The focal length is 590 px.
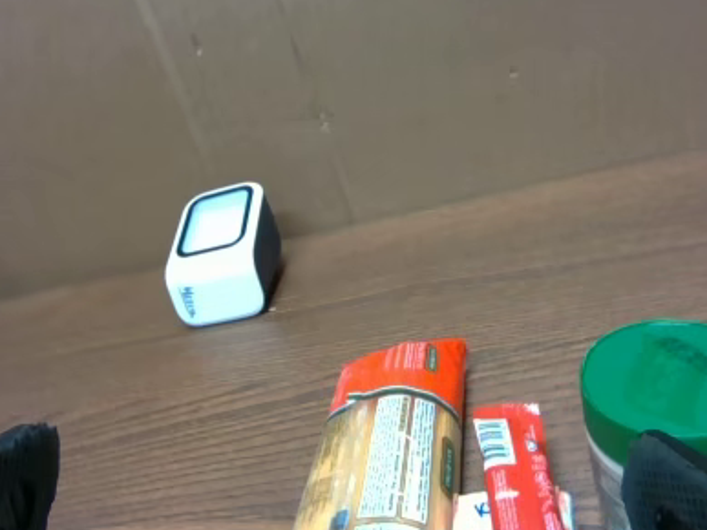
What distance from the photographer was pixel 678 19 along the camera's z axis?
0.514 metres

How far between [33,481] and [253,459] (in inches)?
12.00

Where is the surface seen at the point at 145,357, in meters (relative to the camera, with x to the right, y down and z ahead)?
(-0.190, 0.084, 0.539)

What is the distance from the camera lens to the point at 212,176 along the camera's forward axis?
2.200 ft

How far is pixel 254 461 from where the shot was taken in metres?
0.379

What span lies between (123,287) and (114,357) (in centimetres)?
16.8

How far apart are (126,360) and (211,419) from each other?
159mm

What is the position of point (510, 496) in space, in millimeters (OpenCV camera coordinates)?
(67, 99, 259)

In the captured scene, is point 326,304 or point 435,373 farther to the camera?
point 326,304

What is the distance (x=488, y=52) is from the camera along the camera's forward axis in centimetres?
55.5

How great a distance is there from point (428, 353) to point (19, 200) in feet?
2.021

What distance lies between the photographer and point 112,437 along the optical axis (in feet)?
1.466

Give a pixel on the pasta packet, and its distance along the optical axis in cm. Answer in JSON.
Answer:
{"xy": [386, 461], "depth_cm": 29.0}

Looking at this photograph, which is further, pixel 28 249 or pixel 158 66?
pixel 28 249

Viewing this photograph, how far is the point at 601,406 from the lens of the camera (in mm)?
225

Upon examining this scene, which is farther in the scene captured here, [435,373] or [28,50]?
[28,50]

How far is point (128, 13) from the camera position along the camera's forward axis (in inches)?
23.34

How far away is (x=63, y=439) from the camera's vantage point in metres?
0.465
